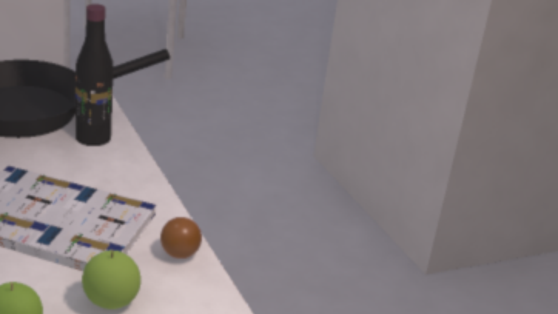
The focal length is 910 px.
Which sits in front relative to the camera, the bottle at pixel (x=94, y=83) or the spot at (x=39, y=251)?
Pretty sure it's the spot at (x=39, y=251).
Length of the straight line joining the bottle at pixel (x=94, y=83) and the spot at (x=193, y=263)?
About 0.36 m, straight-line.
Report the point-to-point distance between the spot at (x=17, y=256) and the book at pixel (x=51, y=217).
I'd say 0.08 m.
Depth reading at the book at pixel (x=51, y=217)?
Approximately 1.24 m.
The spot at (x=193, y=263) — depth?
I'd estimate 1.22 m.
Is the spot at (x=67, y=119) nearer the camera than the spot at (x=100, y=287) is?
No.
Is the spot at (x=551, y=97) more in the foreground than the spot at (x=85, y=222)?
No.
